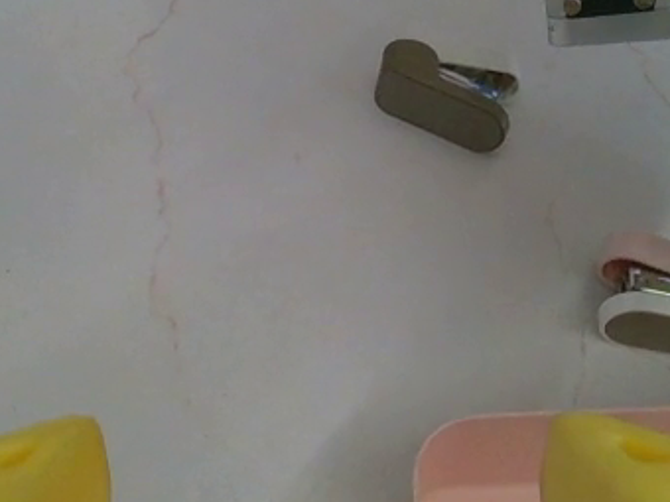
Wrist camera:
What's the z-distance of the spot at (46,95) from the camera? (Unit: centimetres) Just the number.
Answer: 35
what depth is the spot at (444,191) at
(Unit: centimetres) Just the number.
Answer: 34
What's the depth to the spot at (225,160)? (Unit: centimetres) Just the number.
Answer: 34
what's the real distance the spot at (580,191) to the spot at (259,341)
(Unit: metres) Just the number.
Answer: 0.16
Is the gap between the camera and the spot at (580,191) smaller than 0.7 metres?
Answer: Yes
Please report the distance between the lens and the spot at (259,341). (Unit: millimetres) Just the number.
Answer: 289
